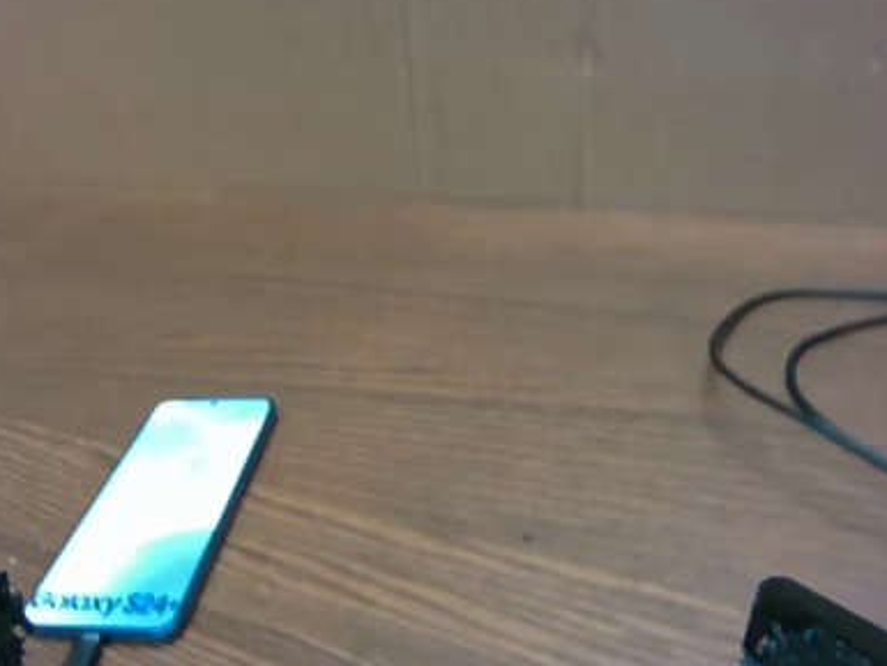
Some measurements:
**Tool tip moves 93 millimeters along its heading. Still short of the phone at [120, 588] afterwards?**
yes

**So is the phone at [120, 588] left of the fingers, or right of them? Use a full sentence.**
For alignment with the phone at [120, 588], the direction of travel is left.

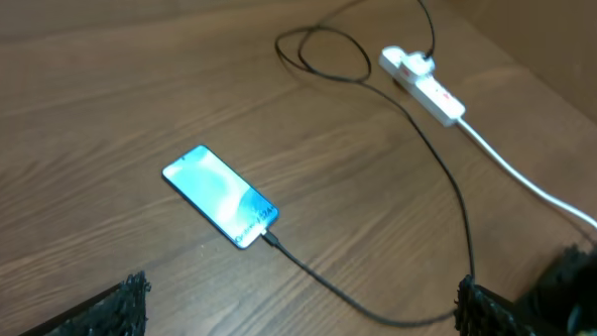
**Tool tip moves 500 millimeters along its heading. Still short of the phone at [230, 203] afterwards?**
no

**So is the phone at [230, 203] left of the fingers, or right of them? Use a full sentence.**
For alignment with the phone at [230, 203], the direction of travel is left.

